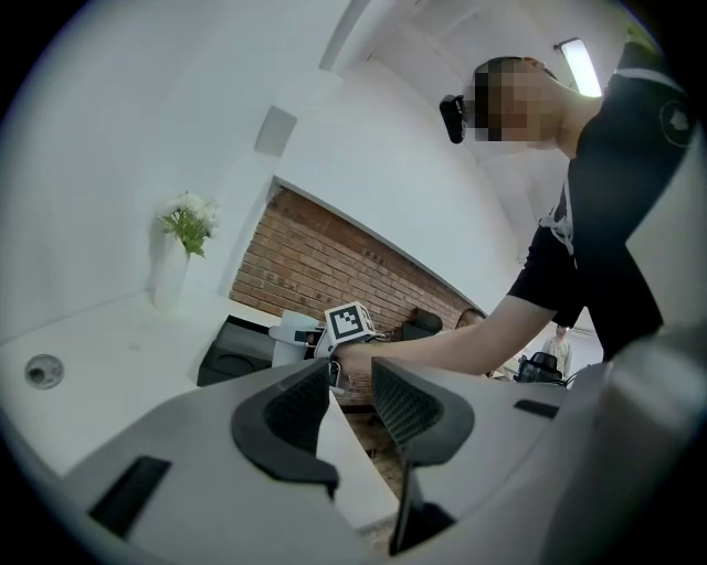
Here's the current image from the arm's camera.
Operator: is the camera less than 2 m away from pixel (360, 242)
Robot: Yep.
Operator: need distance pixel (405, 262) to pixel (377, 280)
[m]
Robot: 0.311
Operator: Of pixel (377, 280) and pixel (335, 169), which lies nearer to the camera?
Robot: pixel (335, 169)
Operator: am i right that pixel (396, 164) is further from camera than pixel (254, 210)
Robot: Yep.
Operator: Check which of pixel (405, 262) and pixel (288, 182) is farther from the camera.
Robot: pixel (405, 262)
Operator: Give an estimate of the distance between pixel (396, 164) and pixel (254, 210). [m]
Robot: 0.959
